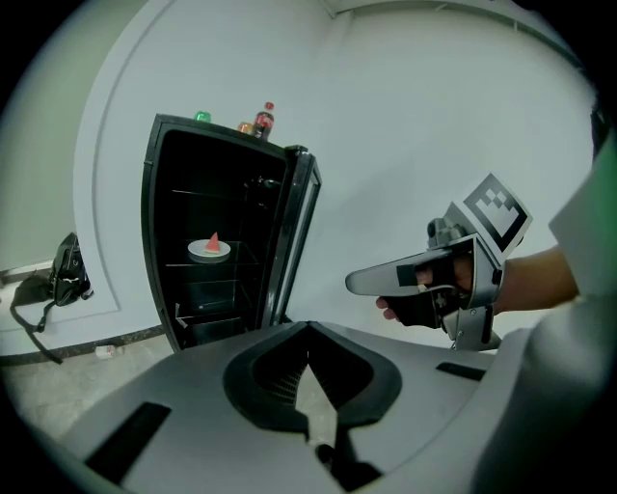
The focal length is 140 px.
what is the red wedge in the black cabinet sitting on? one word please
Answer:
plate
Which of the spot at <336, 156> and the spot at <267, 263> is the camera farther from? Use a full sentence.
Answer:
Depth comparison of the spot at <336, 156> and the spot at <267, 263>: the farther is the spot at <336, 156>.
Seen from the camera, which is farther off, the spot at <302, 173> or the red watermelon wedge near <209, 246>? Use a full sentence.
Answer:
In terms of distance to the camera, between the spot at <302, 173> and the red watermelon wedge near <209, 246> the larger belongs to the red watermelon wedge near <209, 246>.
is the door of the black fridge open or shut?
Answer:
the fridge door is open.
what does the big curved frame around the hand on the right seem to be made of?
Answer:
it looks like it's made of metal.
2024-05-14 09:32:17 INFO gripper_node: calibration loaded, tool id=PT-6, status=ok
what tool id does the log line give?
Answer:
the tool id in the log line is PT-6.
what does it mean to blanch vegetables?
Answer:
boil briefly, then cool in ice water
